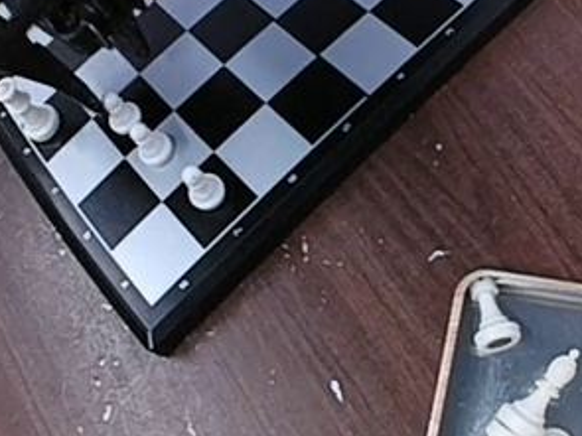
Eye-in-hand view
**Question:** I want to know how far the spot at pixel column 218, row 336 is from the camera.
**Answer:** The photo places the spot at pixel column 218, row 336 at a depth of 28.2 centimeters.

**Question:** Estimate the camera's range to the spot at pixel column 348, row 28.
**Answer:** The depth of the spot at pixel column 348, row 28 is 29.8 centimeters.

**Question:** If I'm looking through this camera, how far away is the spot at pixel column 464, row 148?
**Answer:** The spot at pixel column 464, row 148 lies at roughly 28.3 centimeters from the camera.

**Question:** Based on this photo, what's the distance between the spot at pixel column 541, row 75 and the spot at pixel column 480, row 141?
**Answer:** Measured point to point, the spot at pixel column 541, row 75 and the spot at pixel column 480, row 141 are 4.4 centimeters apart.

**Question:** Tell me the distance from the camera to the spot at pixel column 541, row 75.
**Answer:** The distance from the camera to the spot at pixel column 541, row 75 is 28.5 centimeters.

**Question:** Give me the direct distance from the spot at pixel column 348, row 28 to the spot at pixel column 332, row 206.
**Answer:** Going straight from the spot at pixel column 348, row 28 to the spot at pixel column 332, row 206 covers 8.2 centimeters.

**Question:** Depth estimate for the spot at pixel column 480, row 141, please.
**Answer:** Along the camera's viewing axis, the spot at pixel column 480, row 141 is 28.2 centimeters out.

